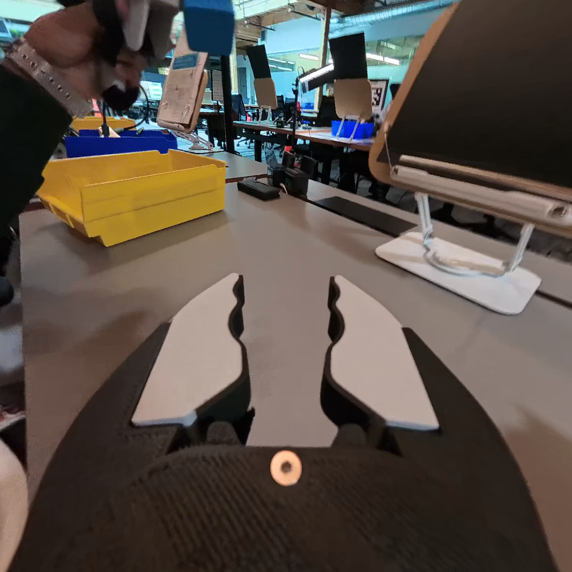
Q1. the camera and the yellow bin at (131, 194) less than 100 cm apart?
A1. yes

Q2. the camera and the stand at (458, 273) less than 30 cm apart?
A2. no

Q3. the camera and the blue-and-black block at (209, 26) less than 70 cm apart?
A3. yes

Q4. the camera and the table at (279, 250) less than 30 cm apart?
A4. no

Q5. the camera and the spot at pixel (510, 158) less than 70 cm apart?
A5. yes

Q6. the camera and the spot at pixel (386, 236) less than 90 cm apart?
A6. yes

